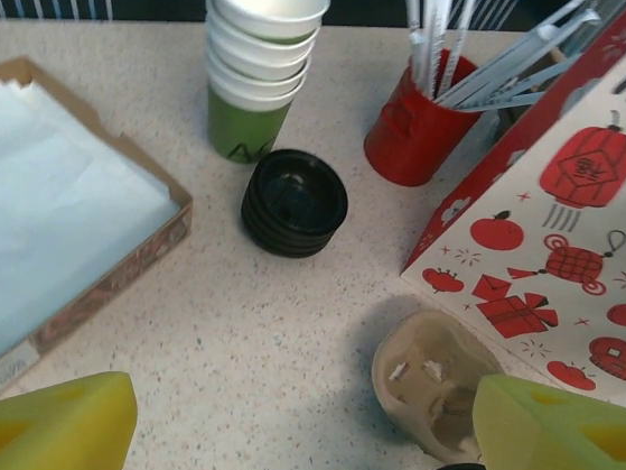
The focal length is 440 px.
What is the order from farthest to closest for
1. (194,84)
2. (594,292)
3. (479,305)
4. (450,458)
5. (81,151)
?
(194,84) → (479,305) → (81,151) → (594,292) → (450,458)

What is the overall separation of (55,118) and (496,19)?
2.257ft

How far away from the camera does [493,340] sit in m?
0.426

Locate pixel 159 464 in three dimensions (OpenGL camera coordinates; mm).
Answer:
(-107, -159, -297)

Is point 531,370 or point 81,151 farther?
point 531,370

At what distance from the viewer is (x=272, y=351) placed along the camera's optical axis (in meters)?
0.360

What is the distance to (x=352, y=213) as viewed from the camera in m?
0.458

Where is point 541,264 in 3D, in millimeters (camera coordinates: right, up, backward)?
(178, -23, -343)

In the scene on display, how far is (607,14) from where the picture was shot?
0.750 meters

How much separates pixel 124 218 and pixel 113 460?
0.304 meters

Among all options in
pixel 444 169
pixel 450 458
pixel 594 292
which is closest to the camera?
pixel 450 458

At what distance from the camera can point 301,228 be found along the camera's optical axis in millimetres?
363

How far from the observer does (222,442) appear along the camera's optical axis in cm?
31.5

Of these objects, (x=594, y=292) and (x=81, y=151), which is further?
(x=81, y=151)

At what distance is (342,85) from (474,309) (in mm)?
321

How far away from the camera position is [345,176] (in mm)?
482

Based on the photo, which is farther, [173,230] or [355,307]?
[355,307]

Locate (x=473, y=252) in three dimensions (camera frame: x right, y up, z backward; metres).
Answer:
(0.133, -0.015, -0.368)

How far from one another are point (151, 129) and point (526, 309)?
0.396m

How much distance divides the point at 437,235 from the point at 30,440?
0.364 meters

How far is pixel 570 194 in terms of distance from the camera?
0.294 meters

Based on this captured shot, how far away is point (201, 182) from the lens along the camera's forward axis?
1.399ft

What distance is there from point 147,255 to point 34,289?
0.082 metres
